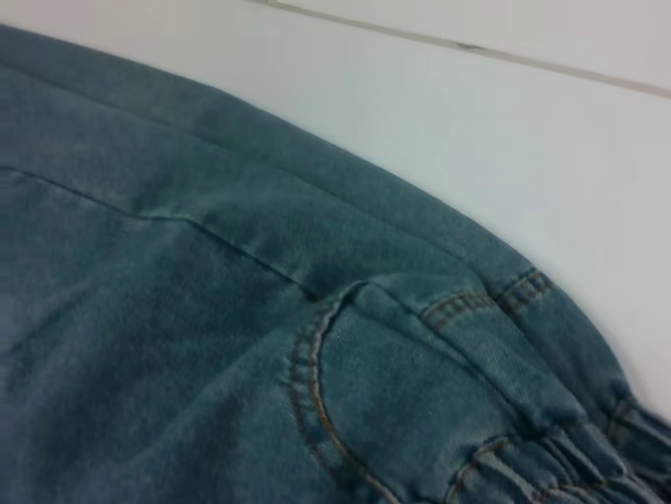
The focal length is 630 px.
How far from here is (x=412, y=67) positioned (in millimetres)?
332

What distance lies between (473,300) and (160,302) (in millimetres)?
140

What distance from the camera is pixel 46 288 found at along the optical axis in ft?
1.014

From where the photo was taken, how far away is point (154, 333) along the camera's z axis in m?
0.286

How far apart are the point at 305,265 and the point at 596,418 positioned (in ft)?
0.444

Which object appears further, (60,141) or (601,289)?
(60,141)

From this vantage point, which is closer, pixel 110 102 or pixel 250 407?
pixel 250 407

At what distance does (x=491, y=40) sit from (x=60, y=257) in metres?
0.244

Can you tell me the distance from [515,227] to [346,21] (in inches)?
6.17

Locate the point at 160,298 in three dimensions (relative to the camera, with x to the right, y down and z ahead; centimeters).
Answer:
(-8.3, 2.1, 29.1)

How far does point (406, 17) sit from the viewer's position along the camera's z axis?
34.7 cm

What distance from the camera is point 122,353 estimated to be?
0.282m

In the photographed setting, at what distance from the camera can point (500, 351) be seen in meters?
0.249

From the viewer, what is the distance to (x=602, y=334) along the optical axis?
10.07 inches

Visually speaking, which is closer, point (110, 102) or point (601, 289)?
point (601, 289)

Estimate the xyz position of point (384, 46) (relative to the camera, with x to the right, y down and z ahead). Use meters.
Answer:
(0.022, -0.111, 0.342)

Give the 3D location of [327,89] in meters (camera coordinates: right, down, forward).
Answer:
(-0.008, -0.087, 0.337)

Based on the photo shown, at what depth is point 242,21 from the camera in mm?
370

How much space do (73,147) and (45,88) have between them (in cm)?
5.3

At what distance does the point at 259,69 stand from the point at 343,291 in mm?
147

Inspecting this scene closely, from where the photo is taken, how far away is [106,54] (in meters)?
0.380
